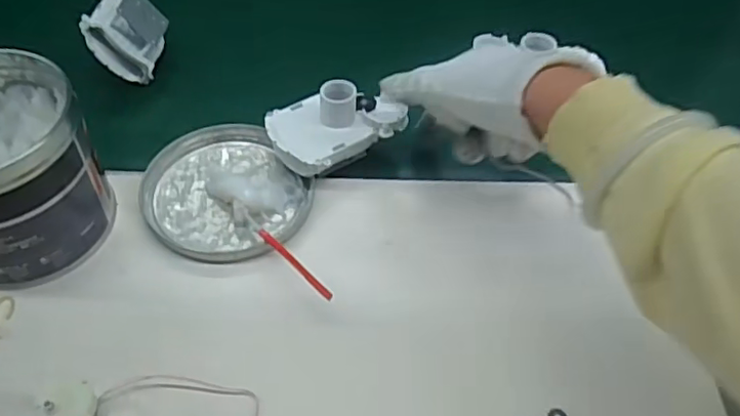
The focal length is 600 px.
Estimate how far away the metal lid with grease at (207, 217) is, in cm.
46.0
